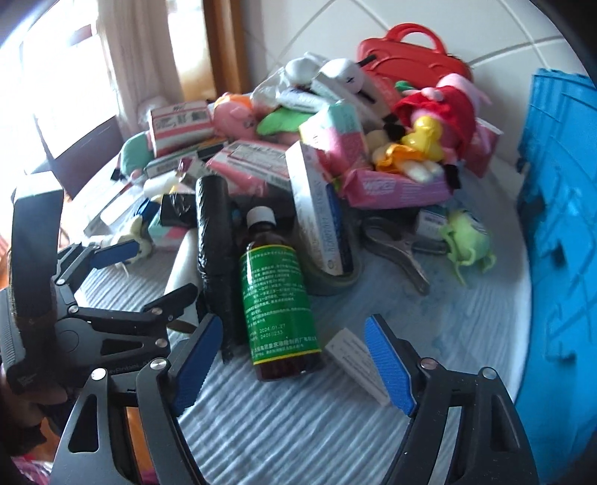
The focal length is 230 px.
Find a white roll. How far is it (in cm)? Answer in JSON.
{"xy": [183, 273], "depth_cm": 18.7}
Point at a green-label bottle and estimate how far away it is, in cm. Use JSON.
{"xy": [283, 339], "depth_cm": 14.2}
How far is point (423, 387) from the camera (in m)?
0.061
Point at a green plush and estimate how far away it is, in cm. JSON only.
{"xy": [135, 155], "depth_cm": 33.9}
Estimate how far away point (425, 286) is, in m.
0.200
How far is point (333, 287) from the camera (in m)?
0.193
